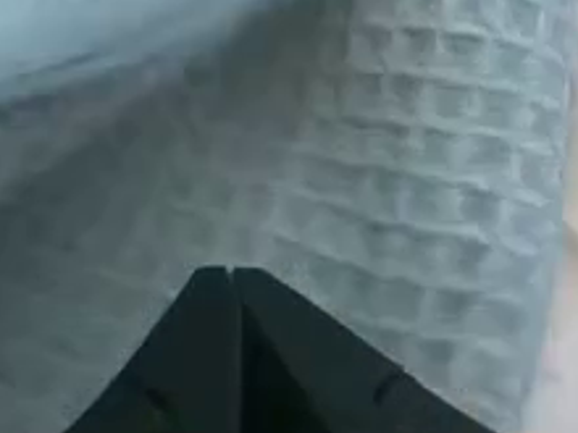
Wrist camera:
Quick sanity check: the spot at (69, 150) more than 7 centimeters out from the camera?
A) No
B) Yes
B
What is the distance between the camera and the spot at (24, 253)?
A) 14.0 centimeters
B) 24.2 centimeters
A
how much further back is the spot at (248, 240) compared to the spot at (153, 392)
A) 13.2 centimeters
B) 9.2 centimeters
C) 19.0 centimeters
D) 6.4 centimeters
D
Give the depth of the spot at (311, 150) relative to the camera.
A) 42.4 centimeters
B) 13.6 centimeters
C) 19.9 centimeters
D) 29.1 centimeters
B
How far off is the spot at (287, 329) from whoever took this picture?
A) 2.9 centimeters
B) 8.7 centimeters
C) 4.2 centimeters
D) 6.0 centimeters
B
